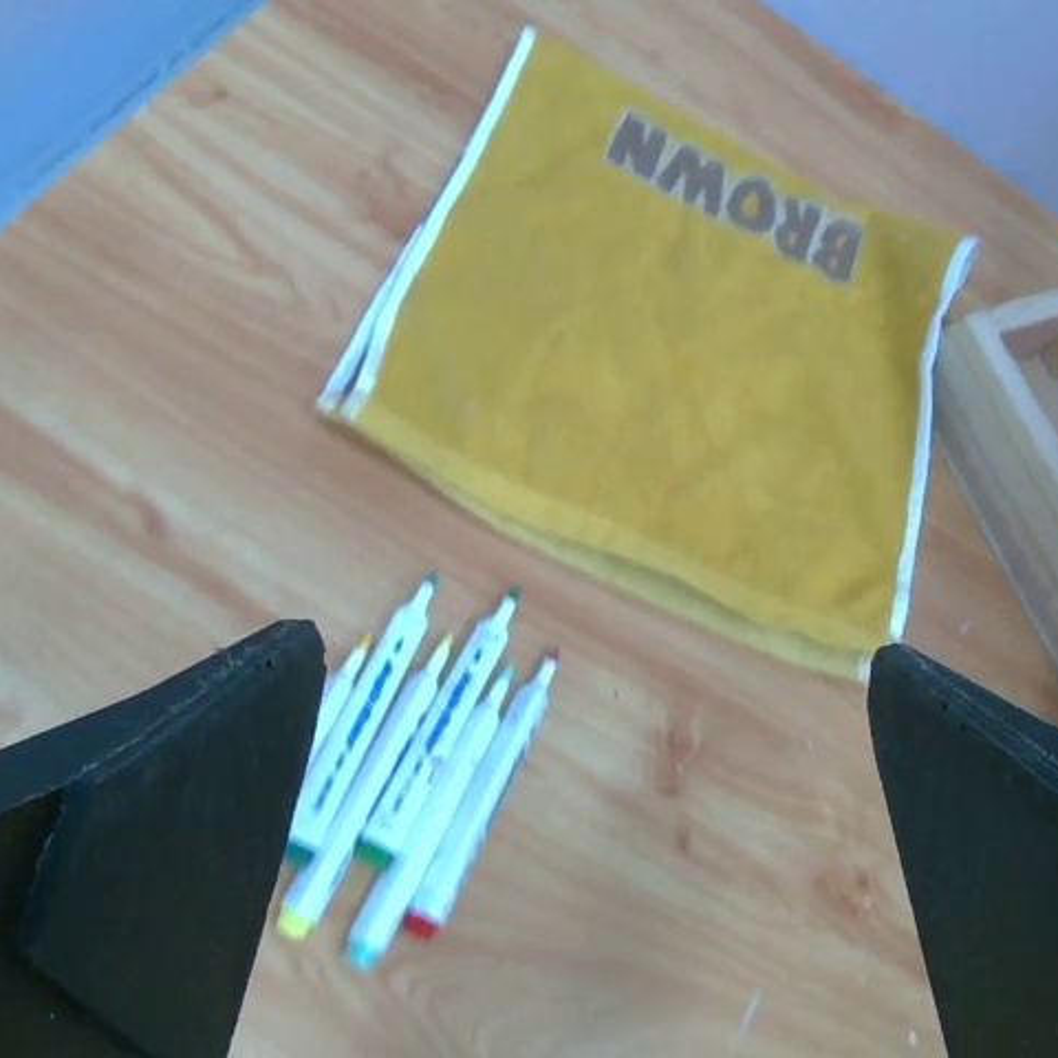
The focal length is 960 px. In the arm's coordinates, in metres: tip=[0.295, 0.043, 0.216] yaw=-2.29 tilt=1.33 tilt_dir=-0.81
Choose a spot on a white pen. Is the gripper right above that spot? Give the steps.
White pen: pixel (402, 803)
Where the gripper would land: (407, 826)
Offset right in the picture ≈ -0.002 m
Offset up in the picture ≈ 0.007 m
Picture right, in the arm's axes = (cos(yaw), sin(yaw)) = (cos(-2.29), sin(-2.29)) = (-0.659, -0.752)
Picture up, in the arm's axes = (-sin(yaw), cos(yaw)) = (0.752, -0.659)
Move = offset right × picture right + offset up × picture up = -0.002 × (-0.659, -0.752) + 0.007 × (0.752, -0.659) = (0.007, -0.003) m
Goal = tip + move = (0.295, 0.043) + (0.007, -0.003) = (0.302, 0.040) m
Length of the move = √(0.007² + (-0.003)²) = 0.008 m
Lined up (within 0.02 m)? 0.008 < 0.02, so yes
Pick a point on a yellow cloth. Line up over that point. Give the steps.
Yellow cloth: pixel (640, 353)
Where the gripper would land: (407, 826)
Offset right in the picture ≈ 0.081 m
Offset up in the picture ≈ 0.205 m
Picture right, in the arm's axes = (cos(yaw), sin(yaw)) = (cos(-2.29), sin(-2.29)) = (-0.659, -0.752)
Picture up, in the arm's axes = (-sin(yaw), cos(yaw)) = (0.752, -0.659)
Move = offset right × picture right + offset up × picture up = 0.081 × (-0.659, -0.752) + 0.205 × (0.752, -0.659) = (0.101, -0.196) m
Goal = tip + move = (0.295, 0.043) + (0.101, -0.196) = (0.396, -0.153) m
Length of the move = √(0.101² + (-0.196)²) = 0.220 m
Lined up before moving (within 0.02 m)? 0.220 ≥ 0.02, so no
